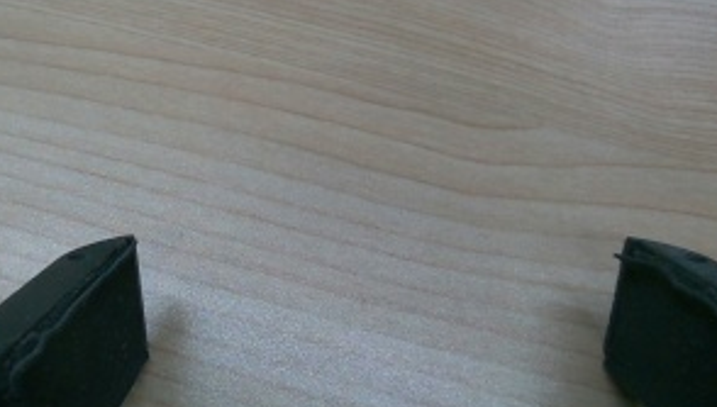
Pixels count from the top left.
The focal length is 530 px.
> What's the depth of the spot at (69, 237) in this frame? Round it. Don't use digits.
four inches
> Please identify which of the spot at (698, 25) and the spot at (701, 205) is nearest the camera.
the spot at (701, 205)
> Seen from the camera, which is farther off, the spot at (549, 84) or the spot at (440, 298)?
the spot at (549, 84)
